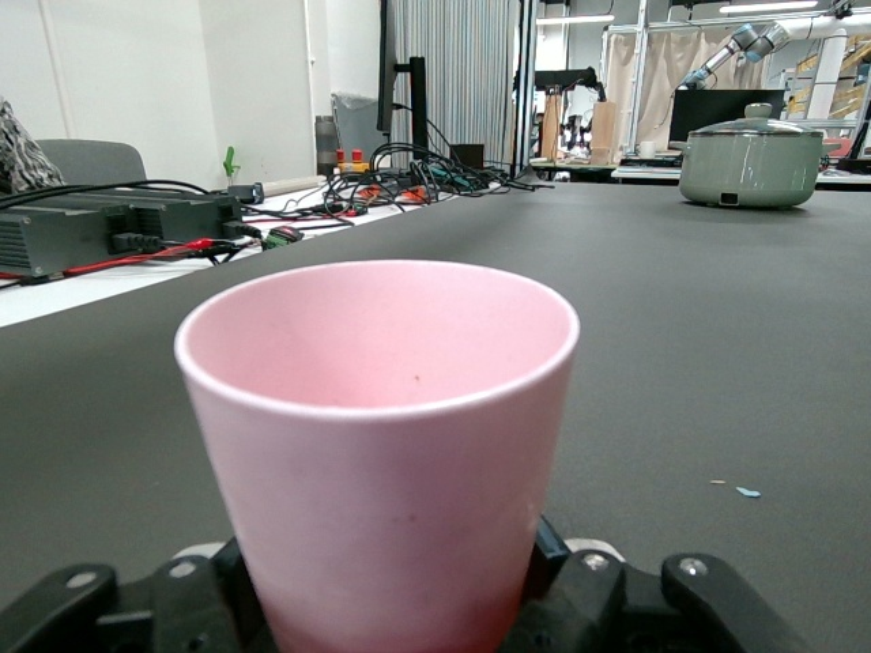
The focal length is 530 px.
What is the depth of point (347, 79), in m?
2.574
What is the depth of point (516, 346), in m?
0.123
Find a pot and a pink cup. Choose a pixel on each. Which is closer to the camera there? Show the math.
Pot: at (754, 159), depth: about 95.7 cm
Pink cup: at (428, 479), depth: about 7.9 cm
Compare the depths: 7.9 < 95.7
Closer to the camera: pink cup
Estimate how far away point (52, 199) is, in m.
0.566
